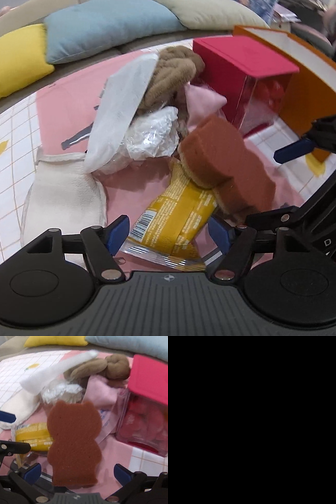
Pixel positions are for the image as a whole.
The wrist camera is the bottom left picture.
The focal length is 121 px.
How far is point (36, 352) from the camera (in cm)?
48.1
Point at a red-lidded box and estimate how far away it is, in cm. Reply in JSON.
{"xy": [165, 392], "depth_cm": 10.7}
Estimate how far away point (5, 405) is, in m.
0.298
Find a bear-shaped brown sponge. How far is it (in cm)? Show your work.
Position in the image: (74, 440)
Opposite edges: (51, 444), (97, 444)
Span in pixels = 97 − 51 = 46 px
Physical span ≈ 6.0 cm
Distance from the camera = focal length × physical span ÷ span in pixels = 121 × 6.0 ÷ 46 = 15.8 cm
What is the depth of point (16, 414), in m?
0.271
